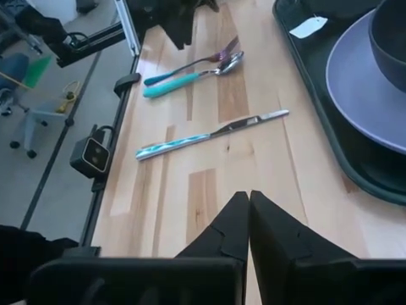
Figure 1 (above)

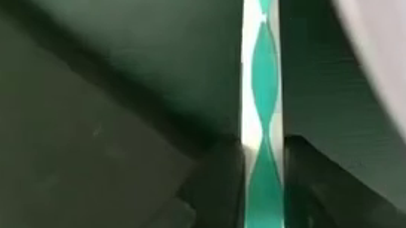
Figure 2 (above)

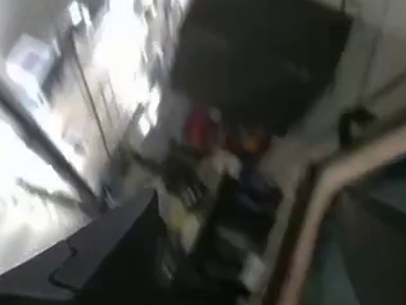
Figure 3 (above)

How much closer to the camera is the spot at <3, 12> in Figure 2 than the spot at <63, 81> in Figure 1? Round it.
115 inches.
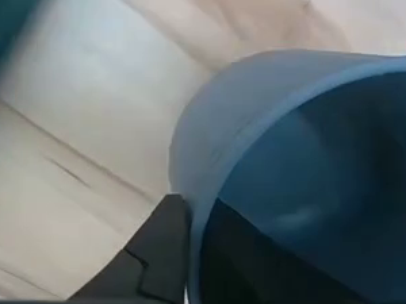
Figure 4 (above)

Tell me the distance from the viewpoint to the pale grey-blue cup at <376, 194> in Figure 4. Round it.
~6 inches.
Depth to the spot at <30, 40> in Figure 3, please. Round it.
~122 inches.
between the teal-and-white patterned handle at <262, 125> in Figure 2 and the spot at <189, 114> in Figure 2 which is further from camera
The spot at <189, 114> in Figure 2.
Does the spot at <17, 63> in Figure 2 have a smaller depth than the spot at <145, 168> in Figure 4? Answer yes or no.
Yes.
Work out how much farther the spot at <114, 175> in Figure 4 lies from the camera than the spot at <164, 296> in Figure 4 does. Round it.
~5 inches.
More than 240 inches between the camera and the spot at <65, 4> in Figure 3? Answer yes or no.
No.
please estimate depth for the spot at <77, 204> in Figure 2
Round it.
~6 inches.
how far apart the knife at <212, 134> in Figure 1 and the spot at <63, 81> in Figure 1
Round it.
~124 inches.
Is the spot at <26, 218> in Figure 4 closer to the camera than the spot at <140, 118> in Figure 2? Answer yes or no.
No.
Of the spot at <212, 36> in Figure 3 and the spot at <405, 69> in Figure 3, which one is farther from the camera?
The spot at <212, 36> in Figure 3.
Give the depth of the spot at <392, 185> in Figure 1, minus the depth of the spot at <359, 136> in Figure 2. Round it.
4 inches.
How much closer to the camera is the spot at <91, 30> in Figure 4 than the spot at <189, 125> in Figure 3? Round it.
180 inches.
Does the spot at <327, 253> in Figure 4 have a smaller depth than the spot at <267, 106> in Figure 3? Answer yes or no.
Yes.
